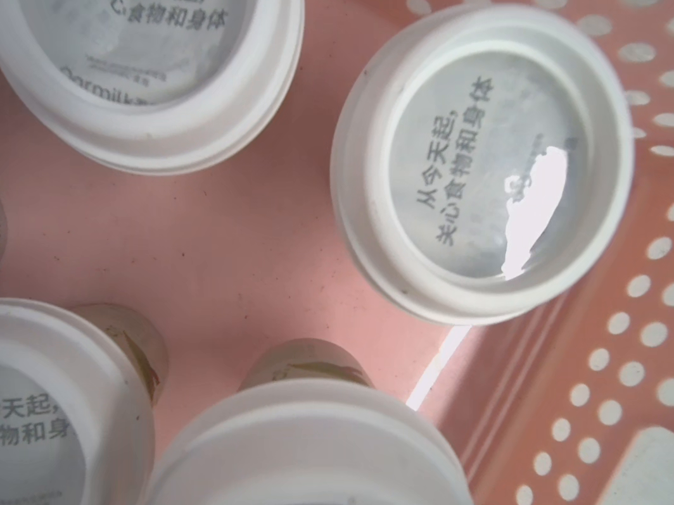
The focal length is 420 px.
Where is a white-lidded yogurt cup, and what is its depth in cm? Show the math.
Pixel: (482, 147)
Edge pixels: (331, 164), (633, 164)
Size in pixels = 633 - 331 = 302 px
True size: about 7.1 cm
Distance = focal length * true size / size in pixels = 420 * 7.1 / 302 = 9.9 cm
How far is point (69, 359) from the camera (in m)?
0.104
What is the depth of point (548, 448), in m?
0.168
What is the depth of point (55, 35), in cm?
9.3
